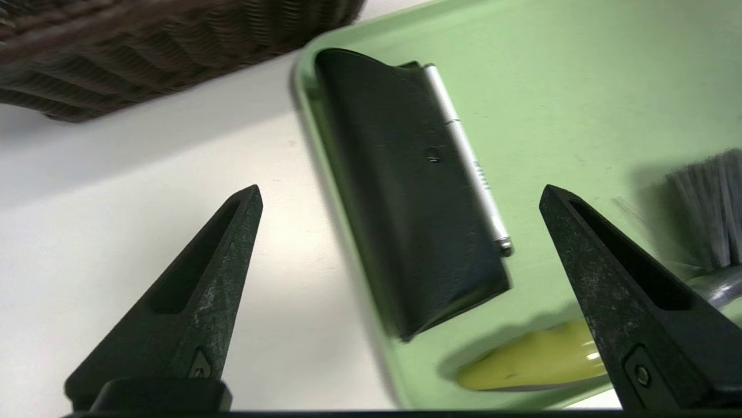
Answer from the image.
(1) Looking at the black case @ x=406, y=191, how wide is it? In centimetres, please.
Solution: roughly 7.7 cm
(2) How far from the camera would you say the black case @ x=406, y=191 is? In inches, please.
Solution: Somewhere near 7.9 in.
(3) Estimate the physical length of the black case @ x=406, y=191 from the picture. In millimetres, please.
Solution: Maybe 169 mm.
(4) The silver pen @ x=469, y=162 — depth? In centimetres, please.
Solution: The silver pen @ x=469, y=162 sits about 23.0 cm away.
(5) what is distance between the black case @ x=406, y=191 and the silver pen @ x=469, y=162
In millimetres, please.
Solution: roughly 55 mm
